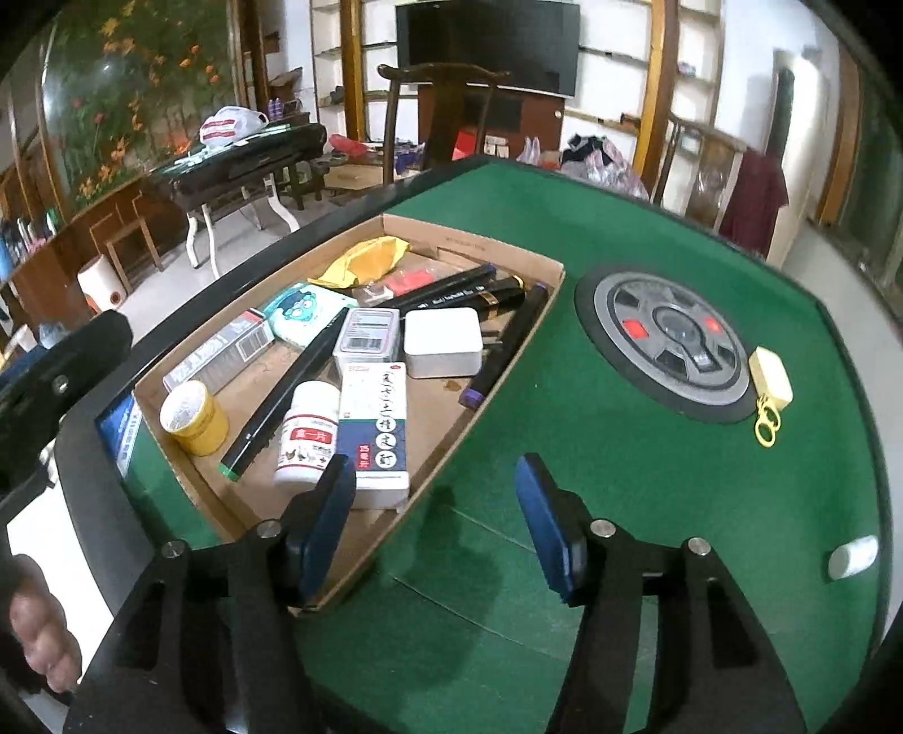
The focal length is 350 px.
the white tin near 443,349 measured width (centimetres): 5.0
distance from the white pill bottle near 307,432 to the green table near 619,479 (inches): 7.3
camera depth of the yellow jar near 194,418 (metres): 0.170
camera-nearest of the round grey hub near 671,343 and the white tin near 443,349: white tin
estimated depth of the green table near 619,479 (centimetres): 18.9
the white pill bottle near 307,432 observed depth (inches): 6.6
